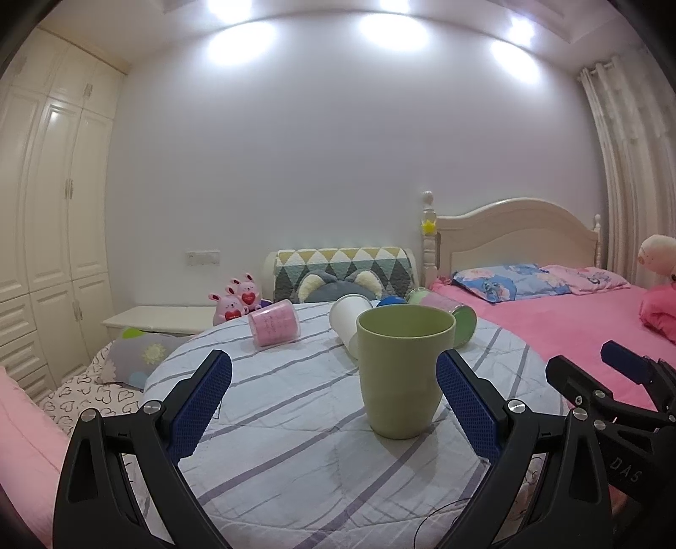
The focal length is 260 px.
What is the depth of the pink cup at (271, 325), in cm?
39.5
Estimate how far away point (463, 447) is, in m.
0.156
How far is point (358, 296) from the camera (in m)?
0.400
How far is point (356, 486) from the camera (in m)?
0.135
